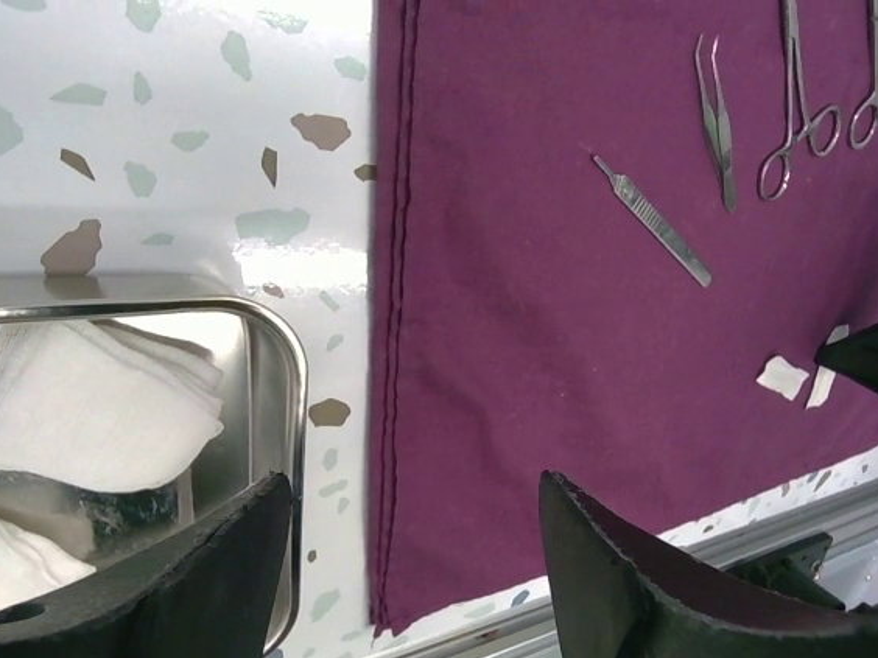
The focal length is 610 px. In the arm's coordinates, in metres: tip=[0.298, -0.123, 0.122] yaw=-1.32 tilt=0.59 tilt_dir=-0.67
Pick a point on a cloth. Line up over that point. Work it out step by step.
Cloth: at (87, 411)
Spot straight below the gripper: (289, 320)
Gap right in the picture ~ -0.073 m
Gap up in the picture ~ -0.011 m
Picture right, in the arm's axes = (cos(yaw), sin(yaw)) = (cos(-1.32), sin(-1.32)) = (0.248, -0.969)
Picture up, in the arm's axes = (-sin(yaw), cos(yaw)) = (0.969, 0.248)
Move = gap right * picture right + gap up * picture up = -0.073 * (0.248, -0.969) + (-0.011) * (0.969, 0.248) = (-0.029, 0.068) m
New position = tip + move = (0.298, -0.123) + (-0.029, 0.068) = (0.269, -0.055) m
Distance to move = sqrt((-0.029)**2 + 0.068**2) = 0.074 m
Already lined up (within 0.02 m)? 0.074 >= 0.02, so no
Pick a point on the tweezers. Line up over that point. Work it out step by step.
Tweezers: at (713, 117)
Spot straight below the gripper: (289, 320)
Gap right in the picture ~ 0.215 m
Gap up in the picture ~ 0.066 m
Picture right, in the arm's axes = (cos(yaw), sin(yaw)) = (cos(-1.32), sin(-1.32)) = (0.248, -0.969)
Picture up, in the arm's axes = (-sin(yaw), cos(yaw)) = (0.969, 0.248)
Move = gap right * picture right + gap up * picture up = 0.215 * (0.248, -0.969) + 0.066 * (0.969, 0.248) = (0.117, -0.192) m
New position = tip + move = (0.298, -0.123) + (0.117, -0.192) = (0.415, -0.315) m
Distance to move = sqrt(0.117**2 + (-0.192)**2) = 0.225 m
Already lined up (within 0.02 m)? 0.225 >= 0.02, so no
